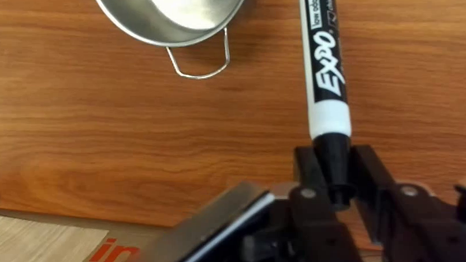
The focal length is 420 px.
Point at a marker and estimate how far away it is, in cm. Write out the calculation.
Location: (328, 111)
Edges: (306, 89), (345, 85)
Span in pixels = sqrt((345 - 306)**2 + (89 - 85)**2) = 39 px
Real span ~ 1.6 cm
Distance = focal length * real span / span in pixels = 420 * 1.6 / 39 = 17.2 cm
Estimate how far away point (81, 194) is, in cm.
36.3
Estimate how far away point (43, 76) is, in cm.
33.5
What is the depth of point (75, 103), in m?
0.338
